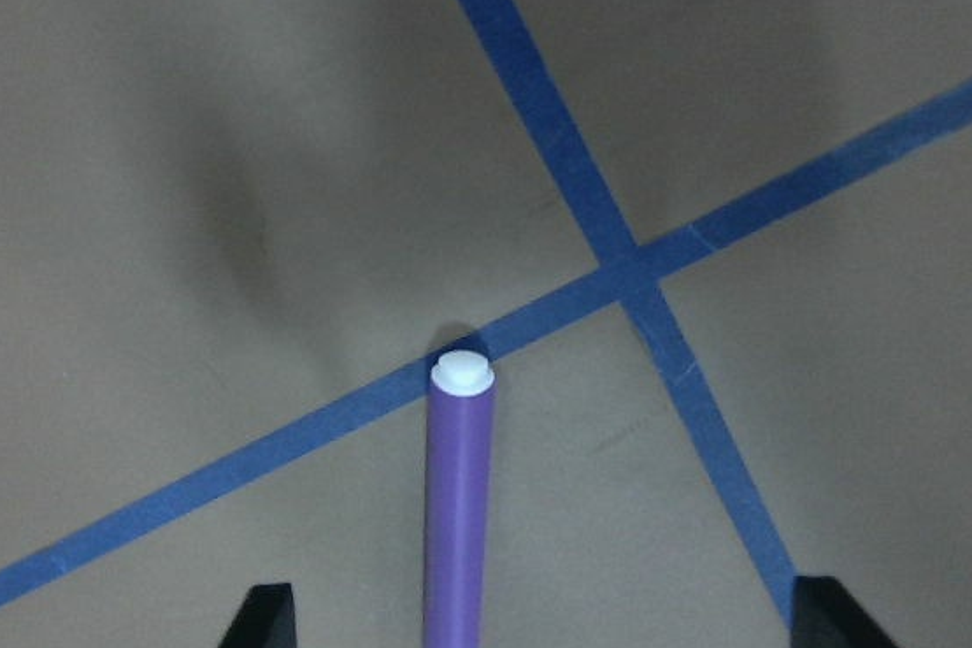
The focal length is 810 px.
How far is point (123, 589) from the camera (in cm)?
22.5
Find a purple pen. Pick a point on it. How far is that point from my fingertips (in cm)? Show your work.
Where the fingertips would meet: pixel (538, 597), depth ≈ 16.0 cm
Purple pen: pixel (460, 394), depth ≈ 19.1 cm
Ahead = object depth − fingertip depth = 19.1 − 16.0 = 3.1 cm
Right of the fingertips ≈ -1.6 cm
Down from the fingertips ≈ -3.7 cm
Total distance = √(ahead² + right² + down²) = √(3.1² + (-1.6)² + (-3.7)²) = 5.1 cm
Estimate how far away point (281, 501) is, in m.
0.216
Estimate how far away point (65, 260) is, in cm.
18.8
